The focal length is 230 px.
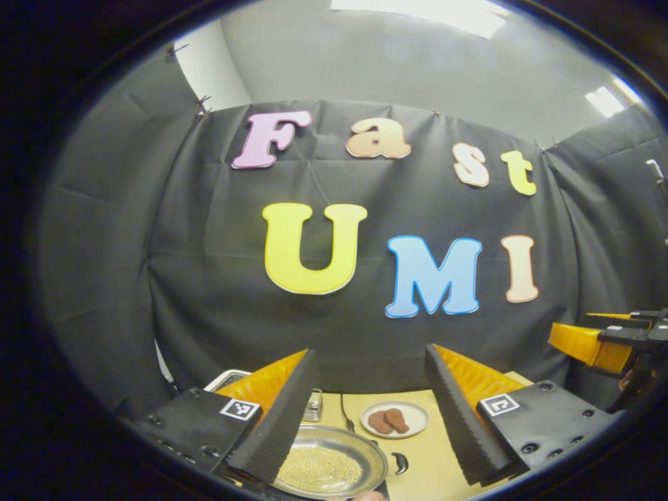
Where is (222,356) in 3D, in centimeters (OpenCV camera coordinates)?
(-42.0, 42.5, 64.5)

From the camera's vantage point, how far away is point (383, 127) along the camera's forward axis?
29.13 inches

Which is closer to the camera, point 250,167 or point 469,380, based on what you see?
point 469,380

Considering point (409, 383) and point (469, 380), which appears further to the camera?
point (409, 383)

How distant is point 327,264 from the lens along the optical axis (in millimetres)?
655

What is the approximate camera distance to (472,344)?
608 millimetres

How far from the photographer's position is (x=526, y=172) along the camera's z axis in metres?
0.70

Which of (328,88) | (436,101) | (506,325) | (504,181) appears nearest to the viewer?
(506,325)

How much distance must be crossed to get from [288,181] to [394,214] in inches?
14.18

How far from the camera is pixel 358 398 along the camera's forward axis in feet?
2.01

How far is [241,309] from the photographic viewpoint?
0.65 meters

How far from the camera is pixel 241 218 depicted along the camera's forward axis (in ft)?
2.18

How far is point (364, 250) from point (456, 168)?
1.684ft

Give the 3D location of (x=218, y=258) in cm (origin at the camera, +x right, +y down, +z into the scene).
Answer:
(-37.7, 2.8, 65.6)

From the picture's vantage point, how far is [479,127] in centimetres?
75.4

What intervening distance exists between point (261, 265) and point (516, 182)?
1.09 metres

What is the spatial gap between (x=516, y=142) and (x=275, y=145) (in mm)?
1198
